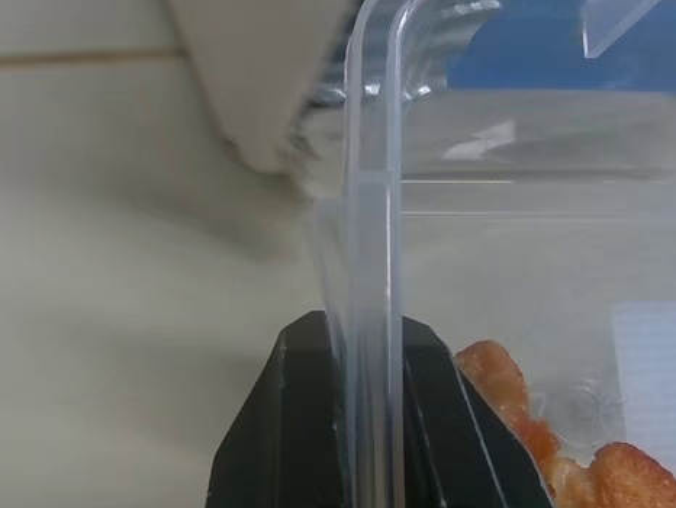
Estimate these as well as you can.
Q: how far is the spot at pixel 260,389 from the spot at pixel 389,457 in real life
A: 18 mm
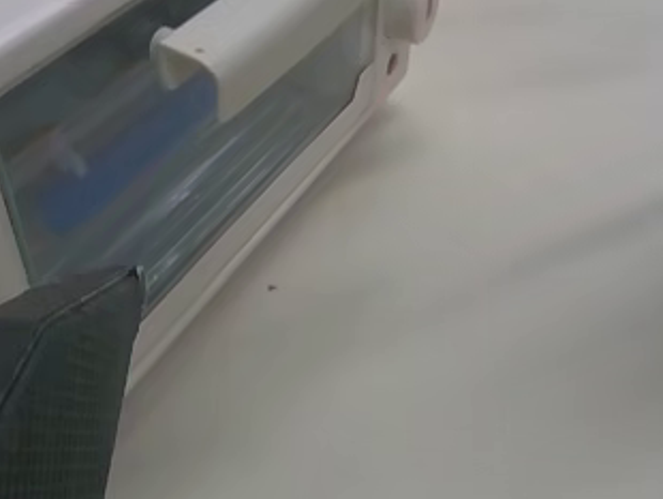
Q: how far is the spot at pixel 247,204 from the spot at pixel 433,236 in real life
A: 107 mm
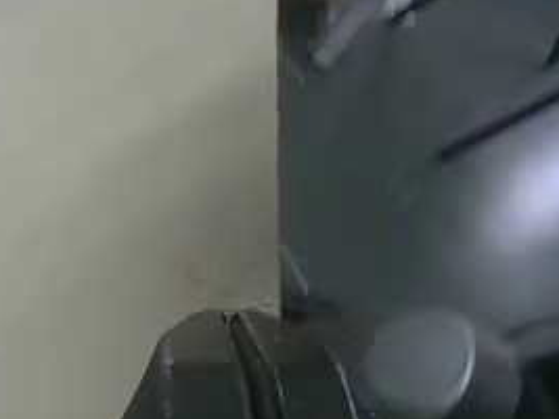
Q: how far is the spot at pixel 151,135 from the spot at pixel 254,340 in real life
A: 195 mm
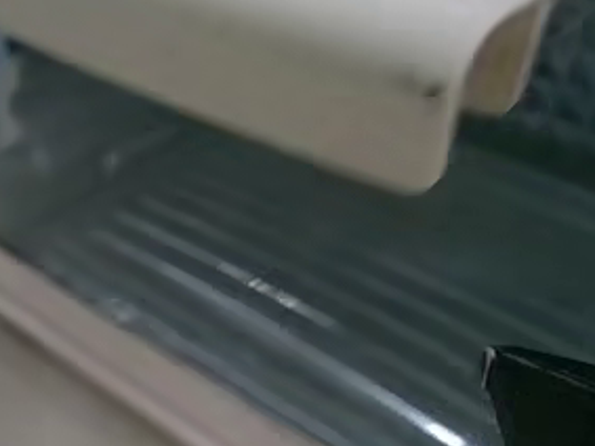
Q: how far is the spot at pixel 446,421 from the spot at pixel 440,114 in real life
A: 134 mm
